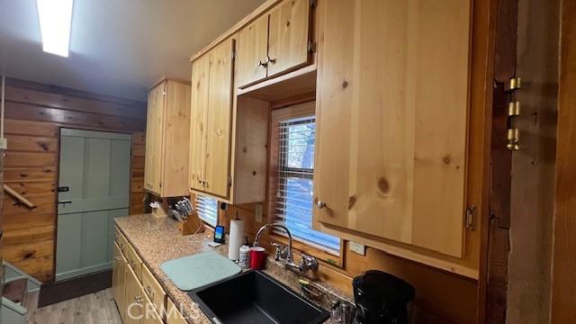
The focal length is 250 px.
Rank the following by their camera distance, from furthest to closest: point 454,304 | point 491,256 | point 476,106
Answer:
point 454,304
point 476,106
point 491,256

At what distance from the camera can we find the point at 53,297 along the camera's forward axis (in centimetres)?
269

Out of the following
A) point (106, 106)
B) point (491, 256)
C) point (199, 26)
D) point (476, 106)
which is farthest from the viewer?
point (106, 106)

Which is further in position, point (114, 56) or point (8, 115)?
point (8, 115)

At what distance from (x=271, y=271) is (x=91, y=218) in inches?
120

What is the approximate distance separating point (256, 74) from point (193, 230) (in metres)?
1.59

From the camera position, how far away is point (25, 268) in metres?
2.81

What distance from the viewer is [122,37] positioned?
1684 mm

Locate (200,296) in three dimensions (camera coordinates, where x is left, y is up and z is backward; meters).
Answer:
(0.45, -0.68, -1.27)

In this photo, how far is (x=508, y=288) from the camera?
1.26ft

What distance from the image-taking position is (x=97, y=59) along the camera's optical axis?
2084mm

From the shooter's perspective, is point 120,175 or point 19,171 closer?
point 19,171

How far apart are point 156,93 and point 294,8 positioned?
211cm

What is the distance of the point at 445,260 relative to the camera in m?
0.64

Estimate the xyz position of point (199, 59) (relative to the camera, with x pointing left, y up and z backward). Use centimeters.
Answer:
(64, 74, -181)

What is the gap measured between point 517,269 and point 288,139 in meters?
1.31

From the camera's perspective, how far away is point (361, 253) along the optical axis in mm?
1155

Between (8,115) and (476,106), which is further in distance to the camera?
(8,115)

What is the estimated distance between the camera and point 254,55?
4.27 feet

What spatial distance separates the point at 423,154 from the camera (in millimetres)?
659

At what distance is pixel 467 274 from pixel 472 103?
0.41m

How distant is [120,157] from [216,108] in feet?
8.69

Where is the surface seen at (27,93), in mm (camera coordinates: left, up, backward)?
(2923, 772, -2797)
